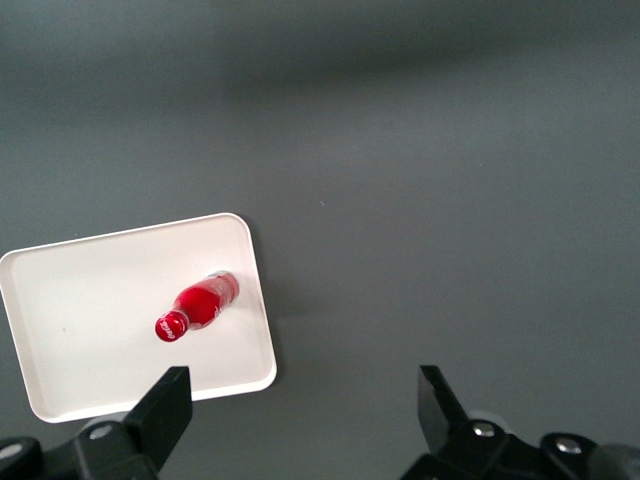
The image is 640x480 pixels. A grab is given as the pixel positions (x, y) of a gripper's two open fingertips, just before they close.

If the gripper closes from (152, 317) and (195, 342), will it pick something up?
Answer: Yes

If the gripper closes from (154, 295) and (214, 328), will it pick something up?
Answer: Yes

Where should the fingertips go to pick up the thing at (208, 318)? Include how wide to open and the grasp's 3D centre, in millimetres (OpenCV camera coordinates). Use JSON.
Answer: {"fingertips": [[174, 295], [203, 331]], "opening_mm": 50, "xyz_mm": [-144, 77, 408]}

